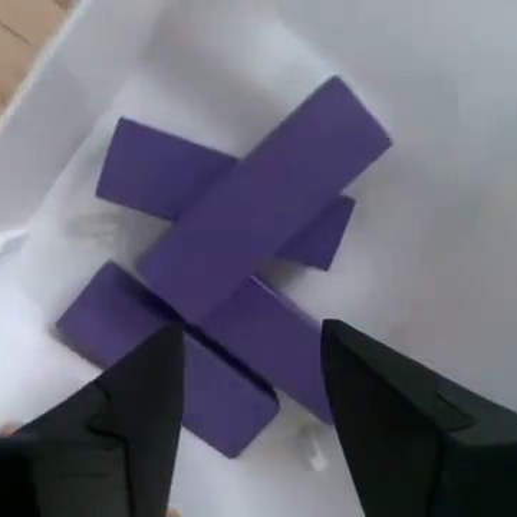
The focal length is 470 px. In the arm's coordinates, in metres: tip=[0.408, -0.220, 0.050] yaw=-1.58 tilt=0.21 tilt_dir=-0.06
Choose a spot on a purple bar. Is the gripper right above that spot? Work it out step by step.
Purple bar: at (260, 328)
Going straight down, the gripper lands at: (246, 301)
Offset right in the image ≈ 0.004 m
Offset up in the image ≈ -0.008 m
Image right, in the arm's axes = (cos(yaw), sin(yaw)) = (cos(-1.58), sin(-1.58)) = (-0.009, -1.000)
Image up, in the arm's axes = (-sin(yaw), cos(yaw)) = (1.000, -0.009)
Move = offset right × image right + offset up × image up = 0.004 × (-0.009, -1.000) + (-0.008) × (1.000, -0.009) = (-0.008, -0.004) m
New position = tip + move = (0.408, -0.220) + (-0.008, -0.004) = (0.400, -0.224) m
Distance to move = √((-0.008)² + (-0.004)²) = 0.009 m
Lined up (within 0.02 m)? 0.009 < 0.02, so yes
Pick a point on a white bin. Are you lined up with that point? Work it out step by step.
White bin: at (497, 273)
Going straight down, the gripper lands at: (246, 301)
Offset right in the image ≈ 0.090 m
Offset up in the image ≈ 0.006 m
Image right, in the arm's axes = (cos(yaw), sin(yaw)) = (cos(-1.58), sin(-1.58)) = (-0.009, -1.000)
Image up, in the arm's axes = (-sin(yaw), cos(yaw)) = (1.000, -0.009)
Move = offset right × image right + offset up × image up = 0.090 × (-0.009, -1.000) + 0.006 × (1.000, -0.009) = (0.005, -0.090) m
New position = tip + move = (0.408, -0.220) + (0.005, -0.090) = (0.413, -0.310) m
Distance to move = √(0.005² + (-0.090)²) = 0.090 m
Lined up (within 0.02 m)? 0.090 ≥ 0.02, so no
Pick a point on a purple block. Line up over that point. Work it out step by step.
Purple block: at (325, 144)
Going straight down, the gripper lands at: (246, 301)
Offset right in the image ≈ 0.020 m
Offset up in the image ≈ 0.047 m
Image right, in the arm's axes = (cos(yaw), sin(yaw)) = (cos(-1.58), sin(-1.58)) = (-0.009, -1.000)
Image up, in the arm's axes = (-sin(yaw), cos(yaw)) = (1.000, -0.009)
Move = offset right × image right + offset up × image up = 0.020 × (-0.009, -1.000) + 0.047 × (1.000, -0.009) = (0.047, -0.020) m
New position = tip + move = (0.408, -0.220) + (0.047, -0.020) = (0.455, -0.240) m
Distance to move = √(0.047² + (-0.020)²) = 0.051 m
Already lined up (within 0.02 m)? 0.051 ≥ 0.02, so no
